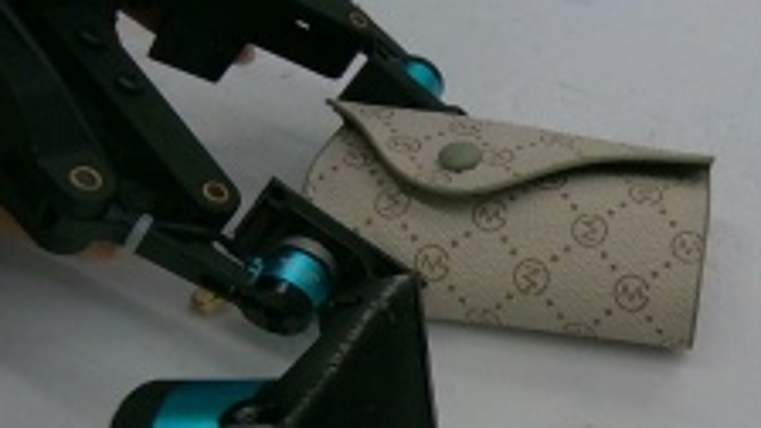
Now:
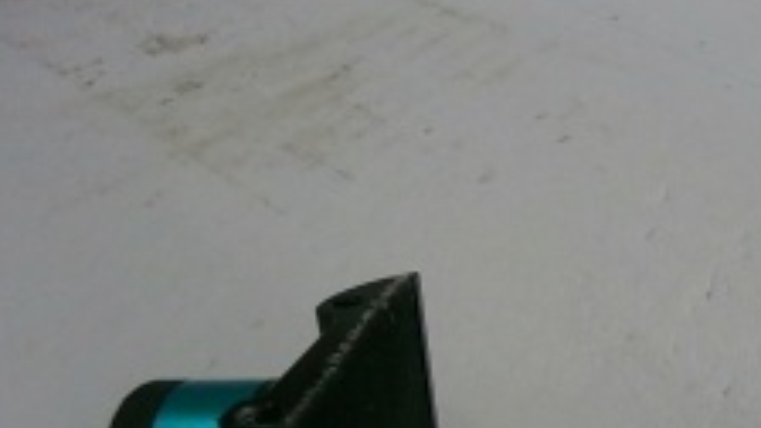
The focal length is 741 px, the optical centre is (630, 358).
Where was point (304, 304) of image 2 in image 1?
hidden
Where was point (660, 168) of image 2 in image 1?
[439, 53]
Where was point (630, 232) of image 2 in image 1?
hidden
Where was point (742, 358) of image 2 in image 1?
hidden
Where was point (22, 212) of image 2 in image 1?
out of view
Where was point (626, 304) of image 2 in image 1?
hidden
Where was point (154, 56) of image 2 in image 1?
out of view
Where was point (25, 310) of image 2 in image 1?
out of view
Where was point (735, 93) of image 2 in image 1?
out of view
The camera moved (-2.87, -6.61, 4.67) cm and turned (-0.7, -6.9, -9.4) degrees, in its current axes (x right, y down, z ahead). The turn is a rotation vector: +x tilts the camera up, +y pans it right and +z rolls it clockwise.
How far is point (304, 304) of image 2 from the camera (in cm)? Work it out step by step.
In image 1: hidden, so can't triangulate
Depth by eye ~ 18.9 cm
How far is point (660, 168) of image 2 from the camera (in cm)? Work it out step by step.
In image 1: (439, 53)
Lens distortion: small
Corrected for the turn = (439, 53) rotated by (0.7, 6.9, 9.4) degrees = (582, 29)
Shift in y = 29 - 168 = -139 px
Pixels from centre = 29 - 358 = -329 px
Depth = (focal length * move down - pixels from centre * move ahead) / shift = (741 * (-6.61) - (-329) * 4.67) / (-139) = (-4898.01 - (-1536.43)) / (-139) = -3361.58 / (-139) = 24.2 cm
